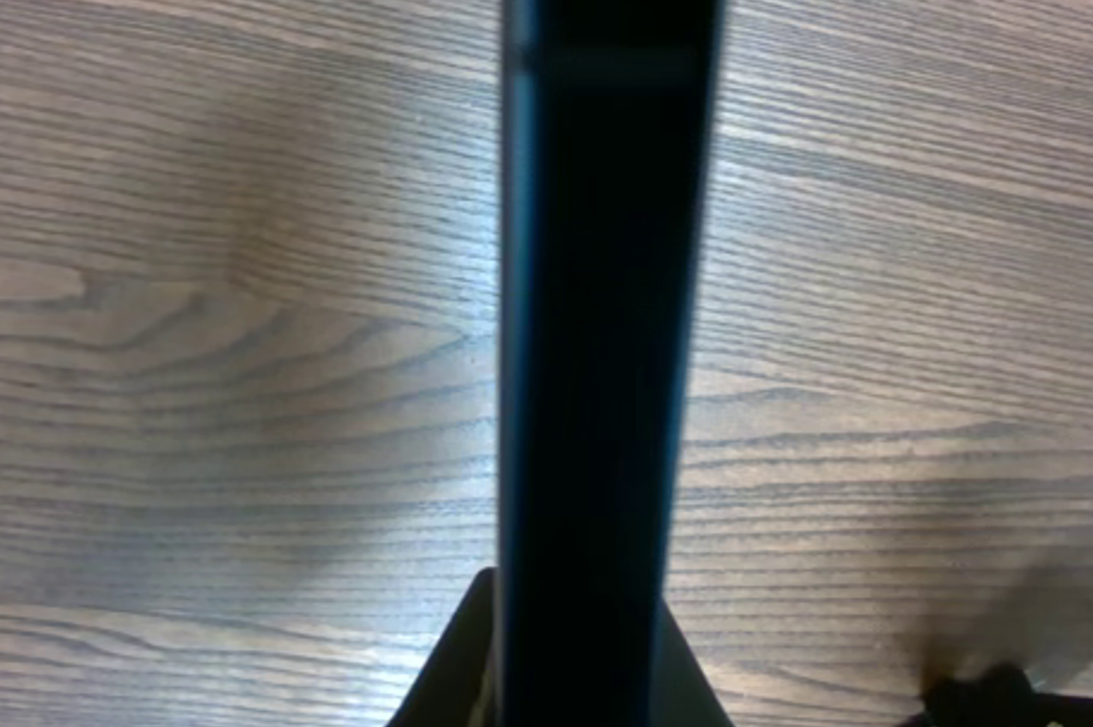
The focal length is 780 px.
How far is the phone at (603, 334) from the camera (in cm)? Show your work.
Physical span ~ 1.1 cm
Edge pixels: (502, 332), (688, 336)
Span in pixels = sqrt((688 - 502)**2 + (336 - 332)**2) = 186 px
Distance = focal length * physical span / span in pixels = 780 * 1.1 / 186 = 4.6 cm
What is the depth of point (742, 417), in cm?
31.0
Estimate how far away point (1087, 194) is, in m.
0.32
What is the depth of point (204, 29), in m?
0.26
